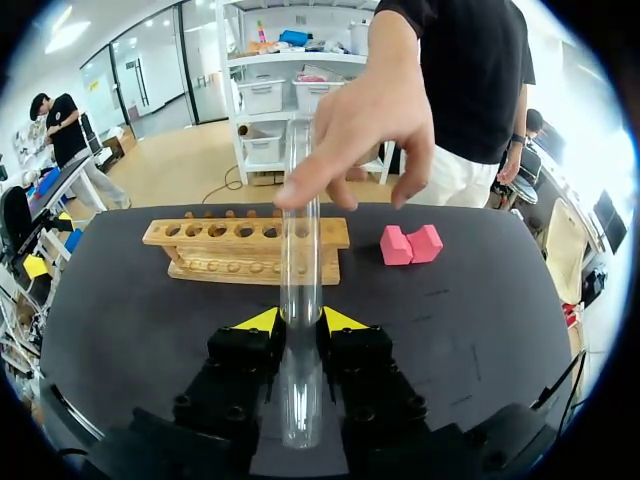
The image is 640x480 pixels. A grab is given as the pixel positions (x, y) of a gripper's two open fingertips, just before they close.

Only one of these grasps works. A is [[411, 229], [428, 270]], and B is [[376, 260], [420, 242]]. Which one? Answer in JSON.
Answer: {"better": "A", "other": "finger_hits_object"}

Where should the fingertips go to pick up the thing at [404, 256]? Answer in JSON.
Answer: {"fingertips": [[403, 230], [419, 269]]}

